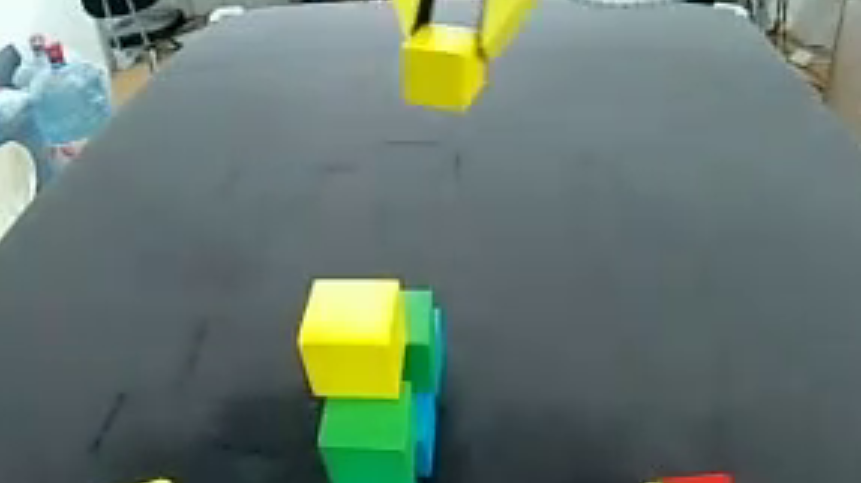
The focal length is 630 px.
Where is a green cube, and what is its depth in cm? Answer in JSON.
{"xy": [364, 442], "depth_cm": 20.6}
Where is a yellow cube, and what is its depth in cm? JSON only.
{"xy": [352, 337], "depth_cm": 20.3}
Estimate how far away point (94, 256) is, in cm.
39.6
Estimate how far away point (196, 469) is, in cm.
26.8
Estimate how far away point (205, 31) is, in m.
0.740
